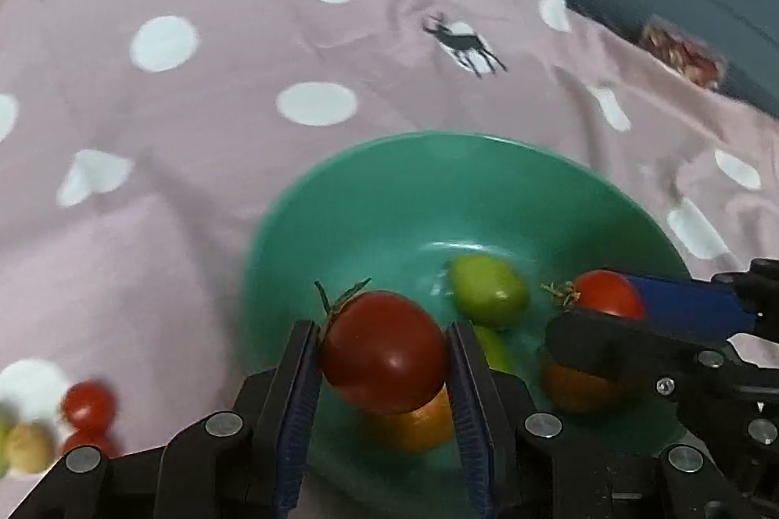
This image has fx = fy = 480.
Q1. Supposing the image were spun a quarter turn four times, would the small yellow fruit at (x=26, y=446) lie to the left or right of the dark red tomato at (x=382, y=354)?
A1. Left

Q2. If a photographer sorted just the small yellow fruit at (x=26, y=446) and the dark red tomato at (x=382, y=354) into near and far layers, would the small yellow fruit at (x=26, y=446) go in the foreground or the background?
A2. The background

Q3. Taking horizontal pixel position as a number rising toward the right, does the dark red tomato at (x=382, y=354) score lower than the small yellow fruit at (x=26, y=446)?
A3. No

